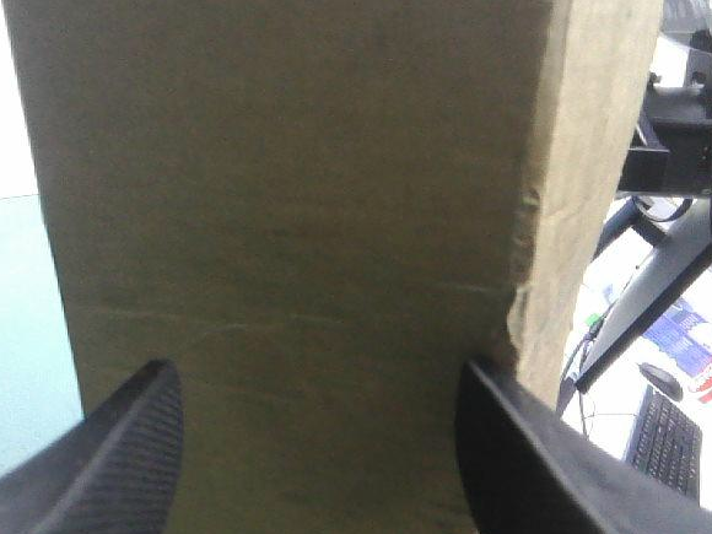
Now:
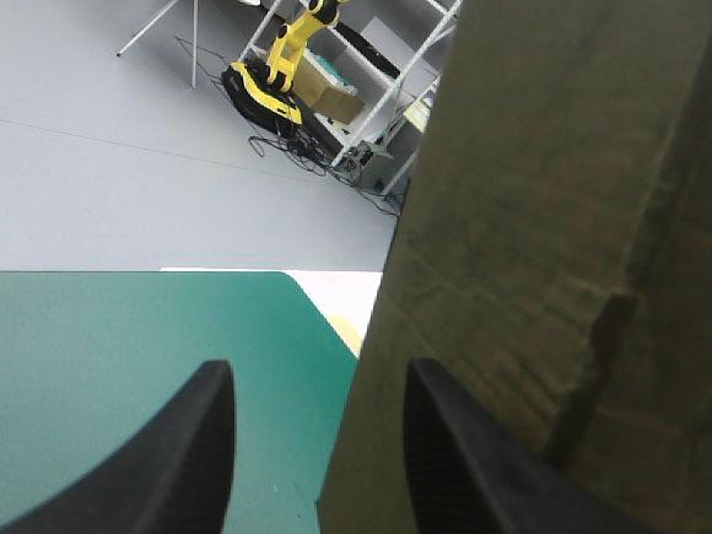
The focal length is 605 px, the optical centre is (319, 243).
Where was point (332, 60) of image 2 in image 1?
out of view
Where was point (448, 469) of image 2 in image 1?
on the gripper
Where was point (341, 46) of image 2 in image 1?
out of view
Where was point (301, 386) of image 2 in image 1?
hidden
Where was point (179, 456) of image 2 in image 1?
on the gripper
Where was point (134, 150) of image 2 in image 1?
hidden
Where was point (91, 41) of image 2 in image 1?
out of view
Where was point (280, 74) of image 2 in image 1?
out of view
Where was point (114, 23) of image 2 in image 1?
out of view
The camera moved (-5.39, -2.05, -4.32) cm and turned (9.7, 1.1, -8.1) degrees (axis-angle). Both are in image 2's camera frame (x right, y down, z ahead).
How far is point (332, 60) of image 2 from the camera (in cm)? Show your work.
Same point in image 1: out of view, so can't triangulate
Depth by eye ≈ 491.0 cm
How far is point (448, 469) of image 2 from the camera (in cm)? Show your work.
Same point in image 1: it moves with the camera, so can't triangulate
Depth by eye ≈ 8.9 cm
